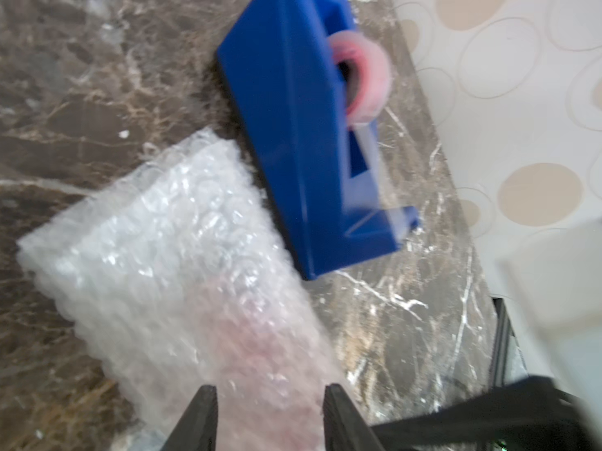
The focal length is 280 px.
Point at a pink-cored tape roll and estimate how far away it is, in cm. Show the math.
Location: (363, 56)
Endpoints: (346, 79), (390, 68)
Size in the image = √((390 − 346)² + (79 − 68)²) = 45 px
True size ≈ 2.4 cm
Distance = focal length × true size / size in the image = 280 × 2.4 / 45 = 14.9 cm
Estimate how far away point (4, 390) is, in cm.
9.0
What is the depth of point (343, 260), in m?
0.166
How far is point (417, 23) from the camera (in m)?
0.493
